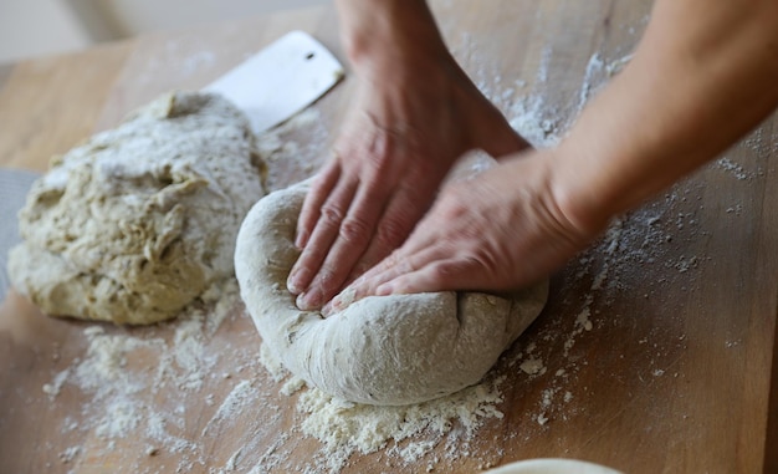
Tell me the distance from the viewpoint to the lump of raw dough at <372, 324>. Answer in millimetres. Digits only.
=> 894
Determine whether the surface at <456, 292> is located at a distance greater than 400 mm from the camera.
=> Yep
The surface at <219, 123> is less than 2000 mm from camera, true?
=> Yep
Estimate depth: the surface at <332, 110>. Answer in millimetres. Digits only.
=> 1183
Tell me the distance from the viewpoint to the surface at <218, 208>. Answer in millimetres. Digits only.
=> 1085
